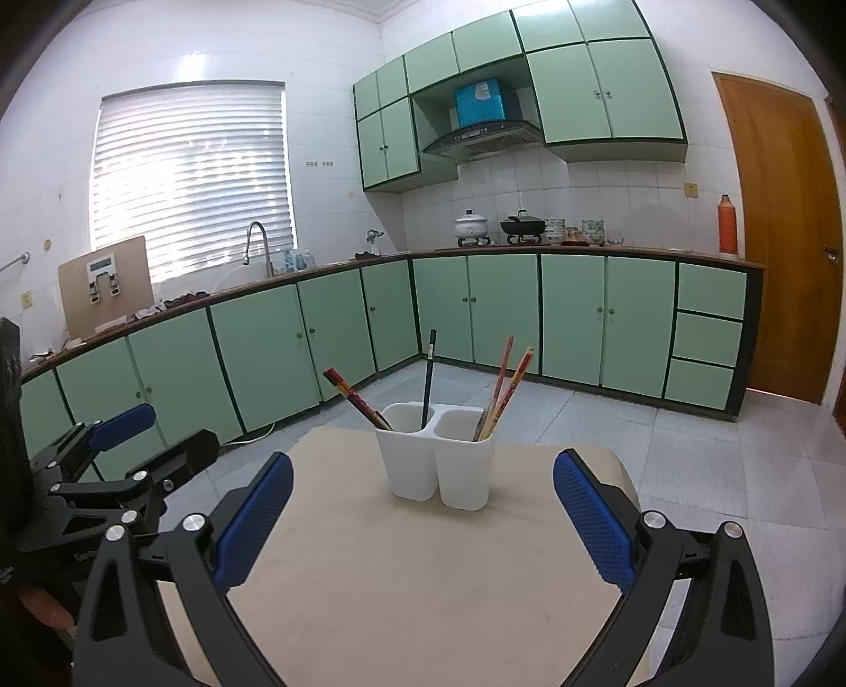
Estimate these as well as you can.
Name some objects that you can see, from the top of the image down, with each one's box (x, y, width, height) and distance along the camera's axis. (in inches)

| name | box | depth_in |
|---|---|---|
| blue box | [454, 78, 68, 49] | 62.0 |
| green cabinet | [467, 254, 73, 119] | 70.1 |
| green cabinet | [541, 255, 64, 130] | 58.4 |
| green cabinet | [413, 256, 60, 106] | 81.4 |
| green cabinet | [602, 257, 73, 140] | 49.3 |
| green cabinet | [361, 260, 58, 111] | 82.0 |
| green cabinet | [297, 270, 78, 131] | 69.6 |
| green cabinet | [210, 284, 110, 147] | 58.3 |
| green cabinet | [128, 309, 114, 136] | 46.5 |

